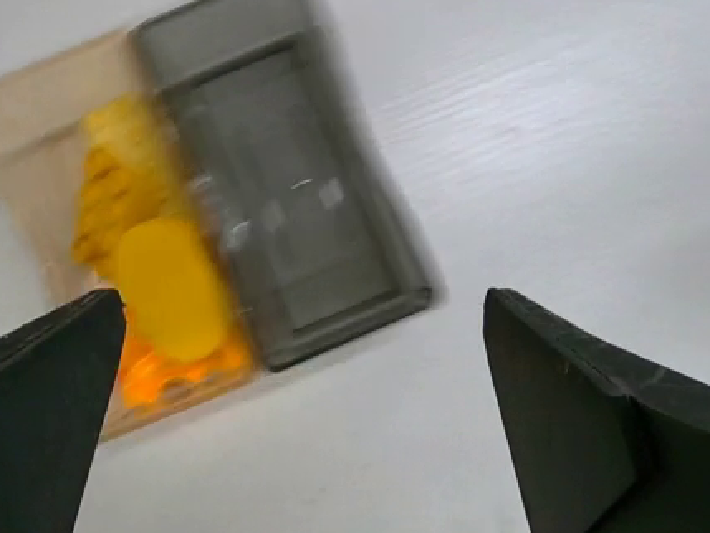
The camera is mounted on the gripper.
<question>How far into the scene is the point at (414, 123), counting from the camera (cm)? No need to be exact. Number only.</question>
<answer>33</answer>
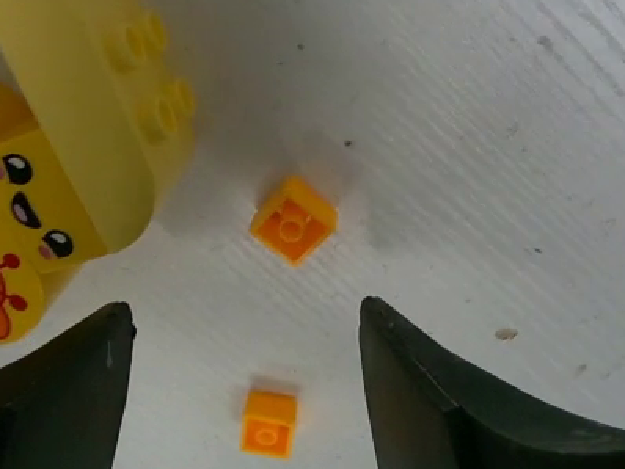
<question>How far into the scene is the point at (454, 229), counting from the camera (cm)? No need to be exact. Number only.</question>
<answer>16</answer>
